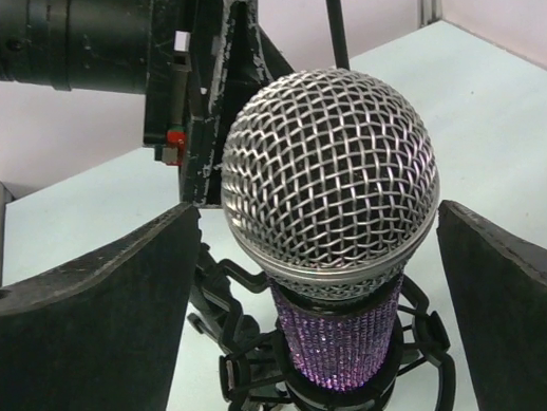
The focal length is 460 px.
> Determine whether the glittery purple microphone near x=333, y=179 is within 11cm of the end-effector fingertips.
yep
